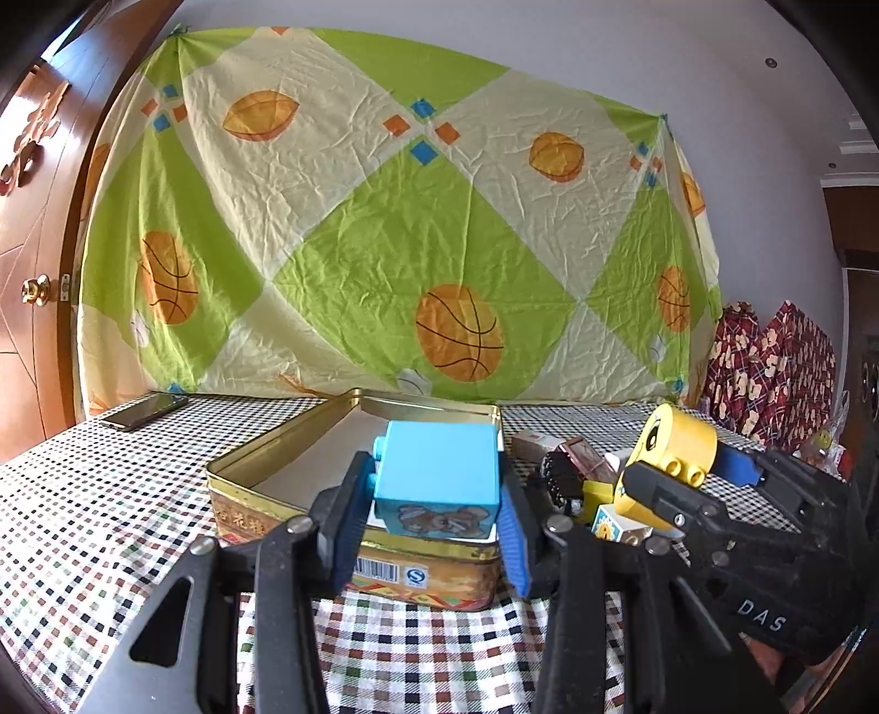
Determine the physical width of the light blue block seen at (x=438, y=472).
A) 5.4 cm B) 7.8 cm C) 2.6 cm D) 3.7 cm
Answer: D
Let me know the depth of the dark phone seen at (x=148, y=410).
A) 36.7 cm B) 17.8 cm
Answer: A
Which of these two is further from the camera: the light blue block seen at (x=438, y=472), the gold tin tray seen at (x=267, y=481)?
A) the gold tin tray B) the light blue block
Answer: A
